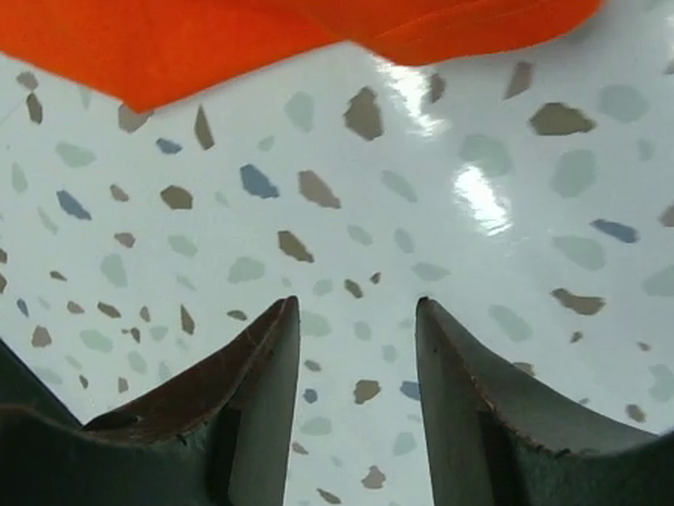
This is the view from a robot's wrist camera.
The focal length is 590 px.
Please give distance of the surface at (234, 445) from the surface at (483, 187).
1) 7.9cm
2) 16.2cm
2
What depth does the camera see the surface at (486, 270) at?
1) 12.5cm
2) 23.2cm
2
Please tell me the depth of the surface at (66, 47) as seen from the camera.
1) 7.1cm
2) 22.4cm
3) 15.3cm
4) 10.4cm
2
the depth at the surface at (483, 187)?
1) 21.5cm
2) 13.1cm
1
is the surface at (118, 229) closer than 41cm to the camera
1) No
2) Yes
2
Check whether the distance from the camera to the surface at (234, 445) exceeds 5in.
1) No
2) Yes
1
